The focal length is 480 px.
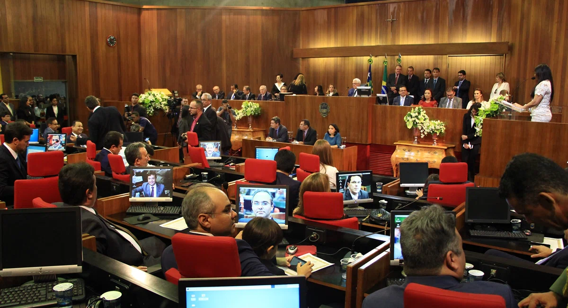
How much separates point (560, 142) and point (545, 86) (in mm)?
842

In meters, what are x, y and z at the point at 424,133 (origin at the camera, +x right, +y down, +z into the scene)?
(2.64, -0.39, 9.07)

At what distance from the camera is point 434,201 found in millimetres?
5047

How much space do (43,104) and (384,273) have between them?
11.9 metres

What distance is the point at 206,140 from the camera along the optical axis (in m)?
8.45

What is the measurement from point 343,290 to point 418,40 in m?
10.3

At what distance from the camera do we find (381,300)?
6.66ft

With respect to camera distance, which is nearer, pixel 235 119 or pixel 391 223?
pixel 391 223

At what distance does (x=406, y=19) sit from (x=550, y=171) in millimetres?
11072

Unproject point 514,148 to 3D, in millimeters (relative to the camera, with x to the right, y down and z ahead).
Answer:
(3464, -89, 7250)

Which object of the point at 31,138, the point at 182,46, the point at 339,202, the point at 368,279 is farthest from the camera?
the point at 182,46

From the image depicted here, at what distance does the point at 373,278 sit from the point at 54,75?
12.2 meters

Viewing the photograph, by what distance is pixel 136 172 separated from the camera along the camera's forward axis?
4844mm

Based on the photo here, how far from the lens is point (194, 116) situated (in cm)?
848

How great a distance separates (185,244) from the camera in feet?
7.81

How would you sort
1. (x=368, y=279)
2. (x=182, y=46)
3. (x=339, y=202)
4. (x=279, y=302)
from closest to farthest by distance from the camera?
(x=279, y=302)
(x=368, y=279)
(x=339, y=202)
(x=182, y=46)

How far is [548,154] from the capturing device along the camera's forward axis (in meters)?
6.90

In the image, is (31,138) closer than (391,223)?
No

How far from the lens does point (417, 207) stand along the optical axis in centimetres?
504

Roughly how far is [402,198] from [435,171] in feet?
13.1

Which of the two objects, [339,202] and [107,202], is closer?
[339,202]

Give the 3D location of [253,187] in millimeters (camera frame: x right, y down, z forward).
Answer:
(-254, 286, 4070)

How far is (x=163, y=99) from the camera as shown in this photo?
480 inches
